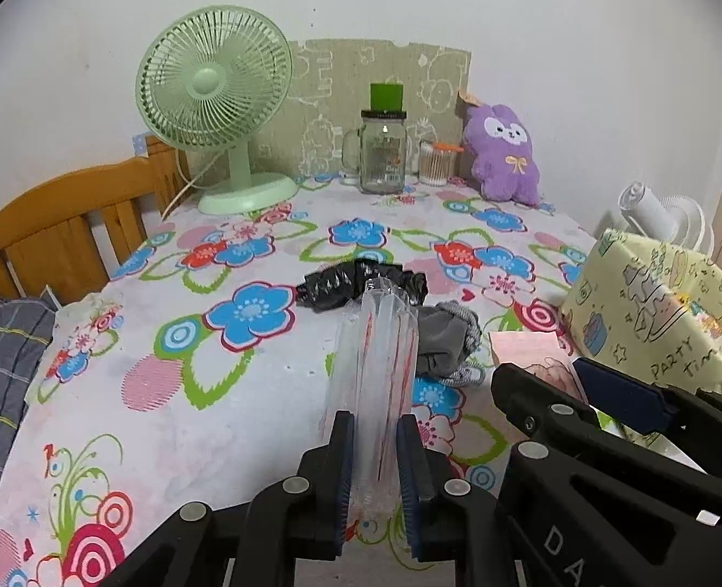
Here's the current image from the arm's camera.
* **direct distance the spot at pixel (107, 249)–the green desk fan near (217, 113):** 52 centimetres
* **the green desk fan near (217, 113) depth beyond the flowered tablecloth near (206, 391):** 15 centimetres
* **straight-line distance the cotton swab pot near (437, 162) to the flowered tablecloth near (206, 391):** 53 centimetres
